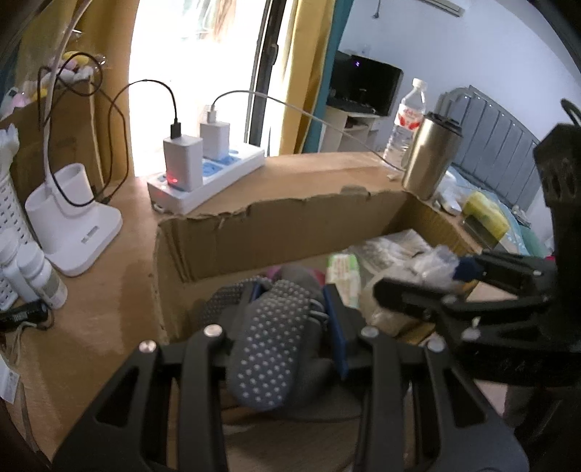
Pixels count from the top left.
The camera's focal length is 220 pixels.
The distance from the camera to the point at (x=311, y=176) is 14.3 in.
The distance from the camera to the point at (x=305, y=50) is 26.1 in.
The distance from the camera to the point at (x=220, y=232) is 6.1 in.
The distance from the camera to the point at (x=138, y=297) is 6.1 in.
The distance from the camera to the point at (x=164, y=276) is 4.6 in.
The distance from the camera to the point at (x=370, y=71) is 53.3 in.
